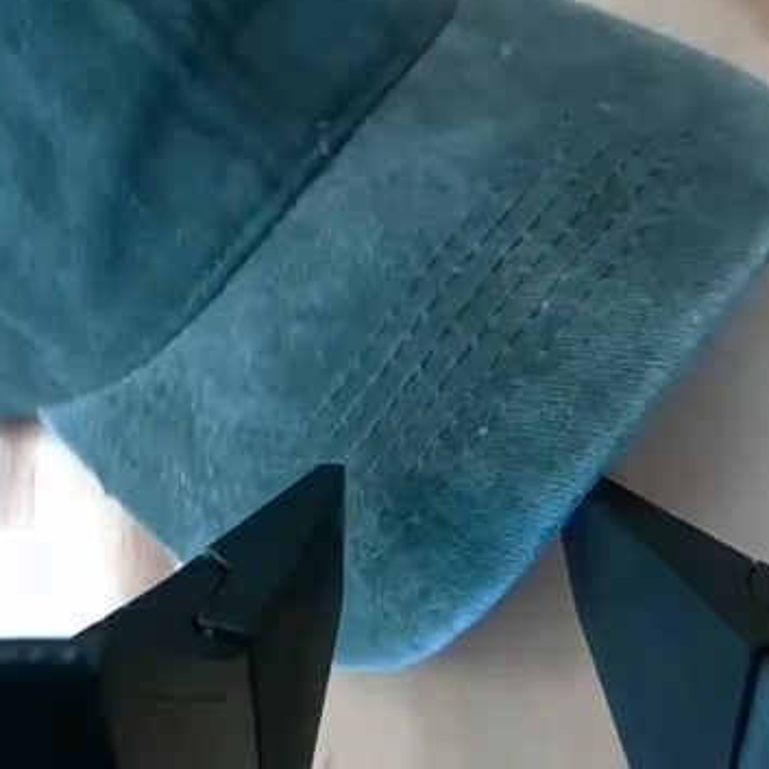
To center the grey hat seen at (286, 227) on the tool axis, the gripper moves 3.8 centimetres left and 3.4 centimetres up.
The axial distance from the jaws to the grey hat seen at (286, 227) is 6.6 centimetres.
